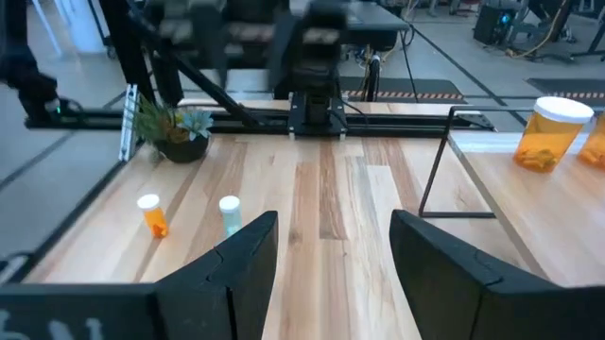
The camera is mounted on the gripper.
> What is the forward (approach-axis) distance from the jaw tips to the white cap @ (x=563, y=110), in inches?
Roughly 7.7in
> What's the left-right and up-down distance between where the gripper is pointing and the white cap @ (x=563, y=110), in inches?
9.2in right, 0.4in up
